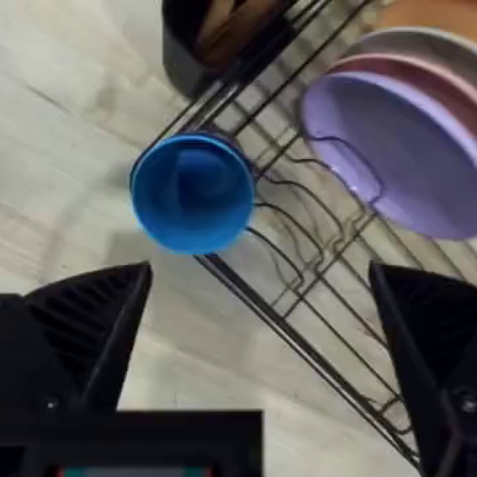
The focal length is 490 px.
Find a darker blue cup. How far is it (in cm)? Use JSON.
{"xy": [191, 176], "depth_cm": 39.0}
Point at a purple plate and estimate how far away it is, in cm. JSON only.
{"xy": [406, 157], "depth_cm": 42.9}
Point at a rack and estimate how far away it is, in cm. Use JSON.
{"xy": [292, 269], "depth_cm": 48.8}
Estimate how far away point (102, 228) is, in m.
0.429
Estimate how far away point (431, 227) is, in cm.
45.9
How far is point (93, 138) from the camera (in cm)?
42.2
